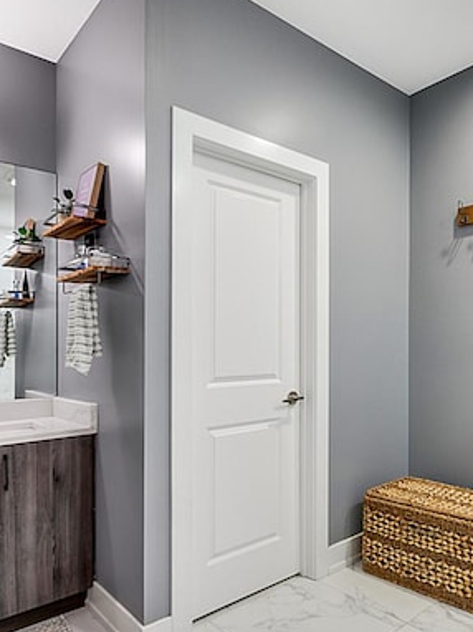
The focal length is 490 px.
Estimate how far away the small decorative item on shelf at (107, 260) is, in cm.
203.7
